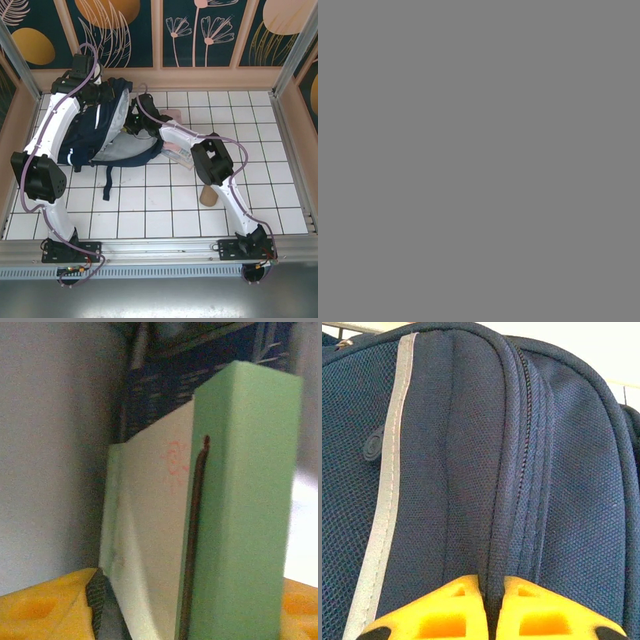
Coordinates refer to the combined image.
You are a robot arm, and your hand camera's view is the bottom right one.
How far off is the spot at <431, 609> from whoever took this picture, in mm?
The spot at <431, 609> has a depth from the camera of 71 millimetres.
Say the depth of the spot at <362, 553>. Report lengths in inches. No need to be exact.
The spot at <362, 553> has a depth from the camera of 5 inches.
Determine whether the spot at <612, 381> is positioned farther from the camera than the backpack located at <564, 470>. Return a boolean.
True
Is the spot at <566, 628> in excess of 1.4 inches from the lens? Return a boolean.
True
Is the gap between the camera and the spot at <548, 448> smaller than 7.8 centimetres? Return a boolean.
False
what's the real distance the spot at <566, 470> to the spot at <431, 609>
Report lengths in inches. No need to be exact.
Measured point to point, the spot at <566, 470> and the spot at <431, 609> are 3 inches apart.
